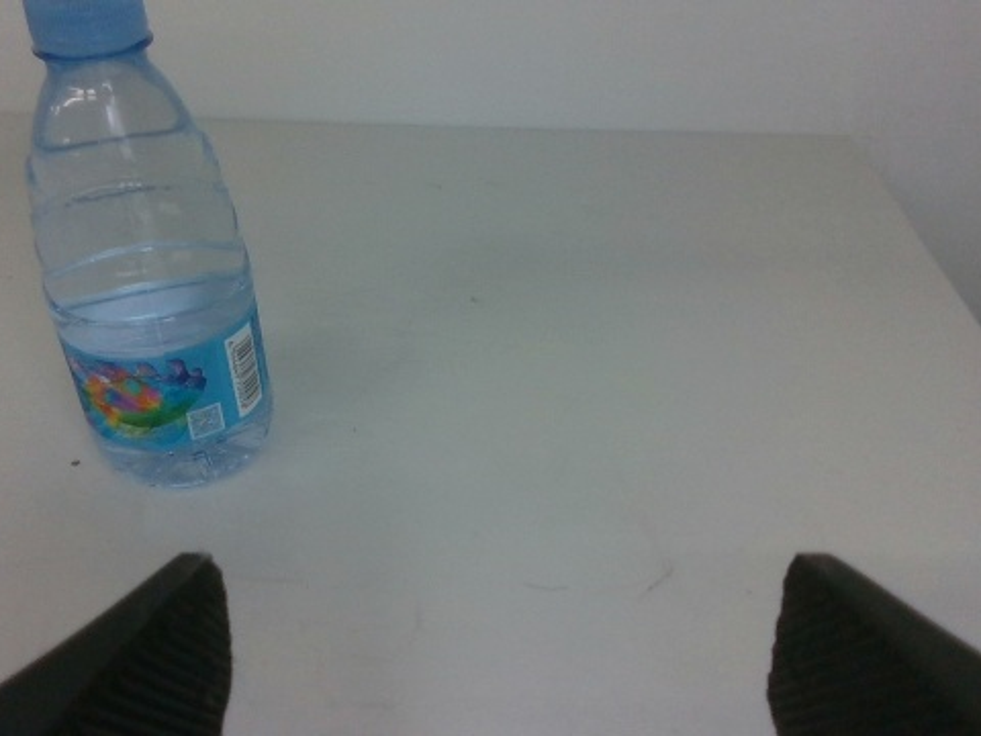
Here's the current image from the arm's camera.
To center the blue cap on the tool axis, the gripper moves 10.1 cm left and 6.8 cm up.
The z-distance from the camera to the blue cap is 24.8 cm.
